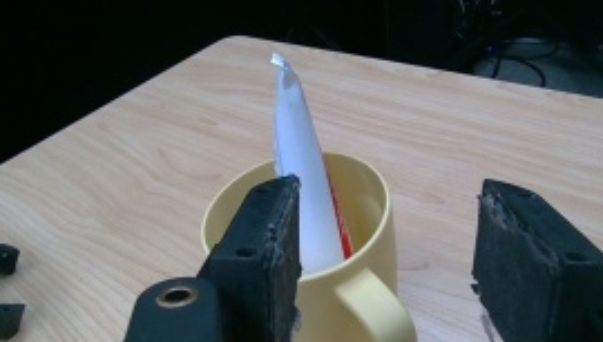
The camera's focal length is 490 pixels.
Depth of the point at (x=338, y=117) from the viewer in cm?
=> 47.1 centimetres
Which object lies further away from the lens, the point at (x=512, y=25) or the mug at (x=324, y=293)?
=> the point at (x=512, y=25)
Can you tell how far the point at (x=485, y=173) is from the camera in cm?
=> 35.9 centimetres
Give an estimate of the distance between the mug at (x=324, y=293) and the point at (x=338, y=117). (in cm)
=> 30.1 centimetres
